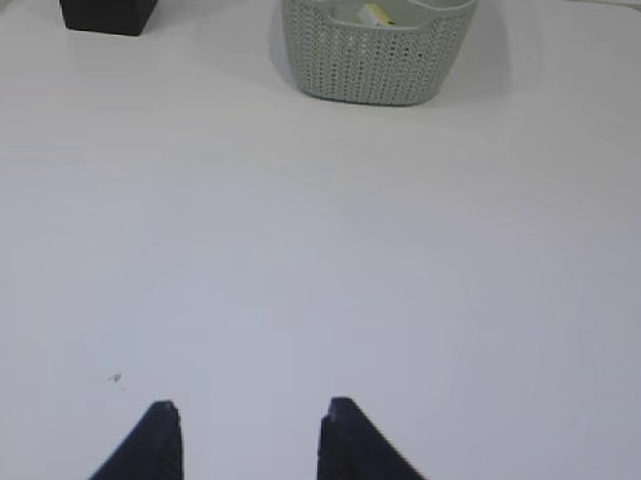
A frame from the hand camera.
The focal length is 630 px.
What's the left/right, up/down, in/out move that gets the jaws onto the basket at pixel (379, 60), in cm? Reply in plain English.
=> In gripper coordinates, the offset from the fingertips to the basket at pixel (379, 60) is 10.9 centimeters to the right, 2.9 centimeters up and 41.4 centimeters forward.
